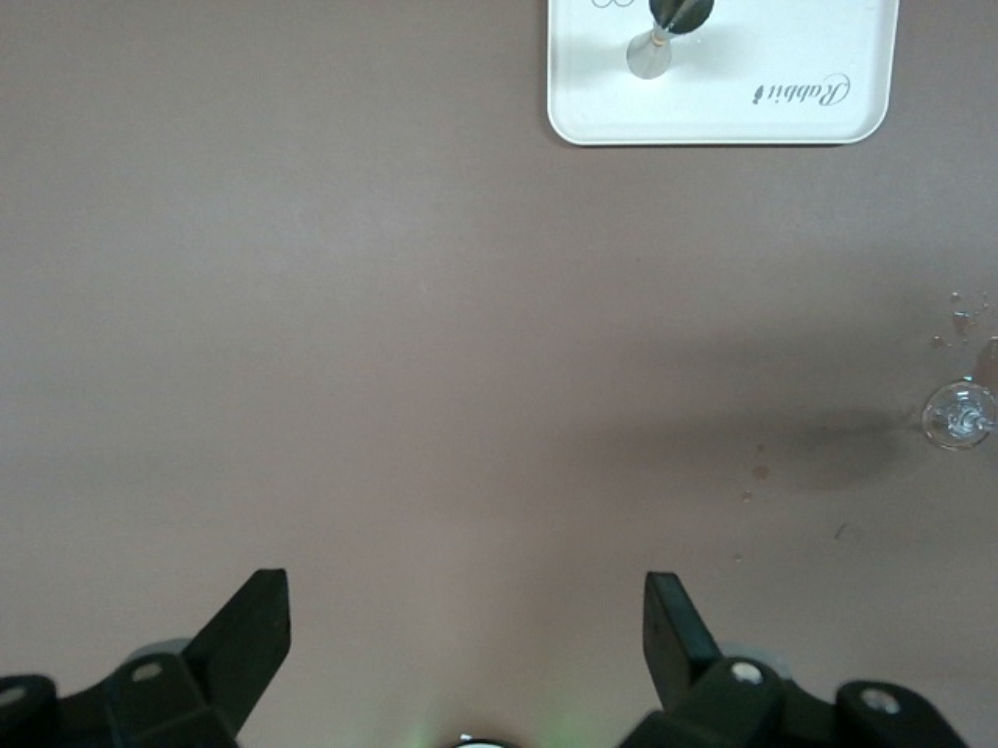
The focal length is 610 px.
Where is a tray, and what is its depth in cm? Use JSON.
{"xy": [811, 108], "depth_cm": 55.5}
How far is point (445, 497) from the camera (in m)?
0.635
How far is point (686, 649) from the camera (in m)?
0.115
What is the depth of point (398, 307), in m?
0.601
